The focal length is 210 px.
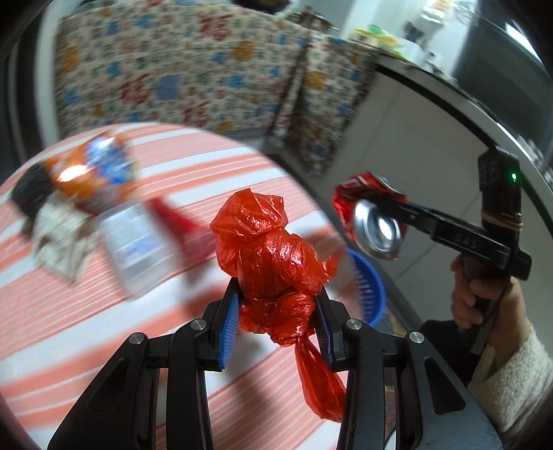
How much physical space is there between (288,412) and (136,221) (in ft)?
0.717

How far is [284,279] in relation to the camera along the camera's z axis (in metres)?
0.098

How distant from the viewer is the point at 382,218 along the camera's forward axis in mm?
183

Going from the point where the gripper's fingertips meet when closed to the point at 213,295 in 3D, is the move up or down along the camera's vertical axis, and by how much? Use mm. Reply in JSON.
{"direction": "down", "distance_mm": 26}

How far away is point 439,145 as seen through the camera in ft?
1.499

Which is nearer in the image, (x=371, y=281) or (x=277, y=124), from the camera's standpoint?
(x=371, y=281)

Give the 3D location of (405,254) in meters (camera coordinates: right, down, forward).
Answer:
(0.471, 0.087, 0.660)

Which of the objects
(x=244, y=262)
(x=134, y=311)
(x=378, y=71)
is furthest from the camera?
(x=378, y=71)

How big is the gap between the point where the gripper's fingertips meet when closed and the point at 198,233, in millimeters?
88

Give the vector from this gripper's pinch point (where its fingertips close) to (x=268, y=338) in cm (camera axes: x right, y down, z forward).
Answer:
(-0.4, 6.3, 4.8)

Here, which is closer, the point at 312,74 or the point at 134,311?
the point at 134,311

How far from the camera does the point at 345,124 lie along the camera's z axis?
69.8 centimetres

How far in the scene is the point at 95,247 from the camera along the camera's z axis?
0.552ft

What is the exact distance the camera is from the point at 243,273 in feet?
0.333

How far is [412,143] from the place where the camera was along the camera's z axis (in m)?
0.527

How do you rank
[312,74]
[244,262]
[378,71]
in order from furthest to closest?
[312,74] > [378,71] > [244,262]

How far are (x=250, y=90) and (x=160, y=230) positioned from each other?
29.52 inches

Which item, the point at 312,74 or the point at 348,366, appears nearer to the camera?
the point at 348,366

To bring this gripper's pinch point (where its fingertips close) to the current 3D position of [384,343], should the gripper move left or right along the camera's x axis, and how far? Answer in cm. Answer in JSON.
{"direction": "right", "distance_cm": 4.4}

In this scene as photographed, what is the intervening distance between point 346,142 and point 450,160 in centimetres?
40.5

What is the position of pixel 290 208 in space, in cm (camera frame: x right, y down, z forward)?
(2.4, -3.1, 30.4)

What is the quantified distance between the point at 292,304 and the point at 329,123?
0.785 m

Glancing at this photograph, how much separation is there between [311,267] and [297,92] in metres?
0.867

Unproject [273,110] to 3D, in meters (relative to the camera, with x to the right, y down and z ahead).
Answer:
(0.002, -0.519, 0.837)

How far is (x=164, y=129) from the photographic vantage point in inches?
13.96

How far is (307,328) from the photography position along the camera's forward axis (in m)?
0.095

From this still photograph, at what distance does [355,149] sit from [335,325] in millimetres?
779
